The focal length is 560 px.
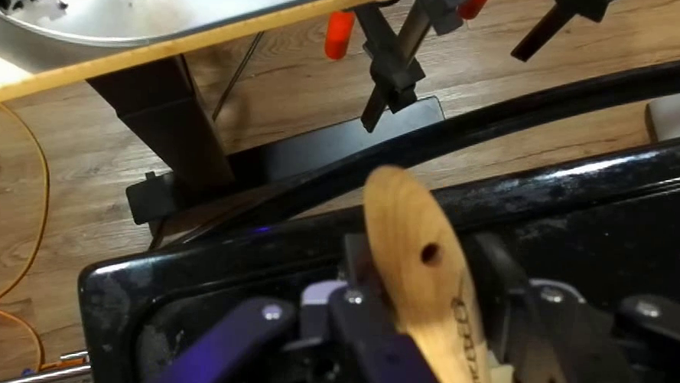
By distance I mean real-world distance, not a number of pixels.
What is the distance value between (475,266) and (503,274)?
0.023 metres

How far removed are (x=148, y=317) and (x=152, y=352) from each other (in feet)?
0.059

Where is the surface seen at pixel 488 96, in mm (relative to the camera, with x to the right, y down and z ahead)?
(326, -209, 1259)

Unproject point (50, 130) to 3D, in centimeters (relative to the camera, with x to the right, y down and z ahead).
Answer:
(-61.1, -12.8, 117.4)

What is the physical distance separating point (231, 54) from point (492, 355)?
1.174m

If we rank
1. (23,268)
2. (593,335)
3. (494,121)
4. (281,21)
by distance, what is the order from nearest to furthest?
1. (593,335)
2. (281,21)
3. (494,121)
4. (23,268)

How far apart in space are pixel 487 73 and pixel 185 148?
785 millimetres

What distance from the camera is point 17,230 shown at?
113.1 centimetres

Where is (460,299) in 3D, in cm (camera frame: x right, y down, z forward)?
(3.2, 2.9, 14.8)

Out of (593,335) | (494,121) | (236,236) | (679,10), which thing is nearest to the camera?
(593,335)

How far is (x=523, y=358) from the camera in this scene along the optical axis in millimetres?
127

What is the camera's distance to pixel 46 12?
0.308 meters

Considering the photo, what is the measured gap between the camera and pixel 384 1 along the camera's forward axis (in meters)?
0.451

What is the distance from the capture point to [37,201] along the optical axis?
1.145 metres

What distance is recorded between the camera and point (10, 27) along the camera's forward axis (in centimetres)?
31.2

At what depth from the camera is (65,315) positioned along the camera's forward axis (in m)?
1.112

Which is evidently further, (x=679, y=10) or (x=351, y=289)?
(x=679, y=10)

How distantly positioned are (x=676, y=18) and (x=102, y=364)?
1479 mm

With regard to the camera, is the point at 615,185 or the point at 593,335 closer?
the point at 593,335

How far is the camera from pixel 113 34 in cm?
31.2

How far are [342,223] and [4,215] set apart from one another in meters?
1.092

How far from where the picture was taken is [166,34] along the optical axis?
31.5 centimetres

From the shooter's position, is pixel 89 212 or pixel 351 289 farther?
pixel 89 212
